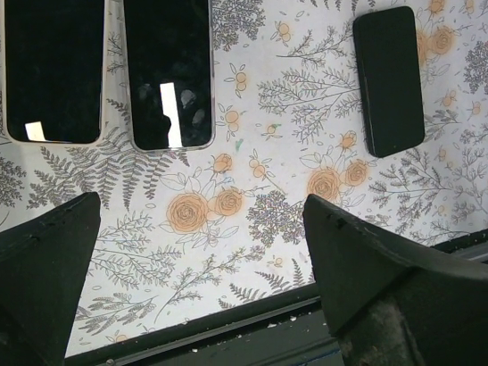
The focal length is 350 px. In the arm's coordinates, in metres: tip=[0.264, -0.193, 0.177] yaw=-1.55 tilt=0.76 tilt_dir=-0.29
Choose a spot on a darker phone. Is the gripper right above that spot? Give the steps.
Darker phone: at (390, 80)
Going straight down, the gripper lands at: (148, 150)
Offset right in the picture ~ 0.246 m
Offset up in the picture ~ 0.067 m
Picture right, in the arm's axes = (cos(yaw), sin(yaw)) = (cos(-1.55), sin(-1.55)) = (0.021, -1.000)
Picture up, in the arm's axes = (-sin(yaw), cos(yaw)) = (1.000, 0.021)
Move = offset right * picture right + offset up * picture up = 0.246 * (0.021, -1.000) + 0.067 * (1.000, 0.021) = (0.072, -0.245) m
Goal = tip + move = (0.264, -0.193) + (0.072, -0.245) = (0.336, -0.438) m
Distance to move = sqrt(0.072**2 + (-0.245)**2) = 0.255 m
Lined up (within 0.02 m)? 0.255 >= 0.02, so no
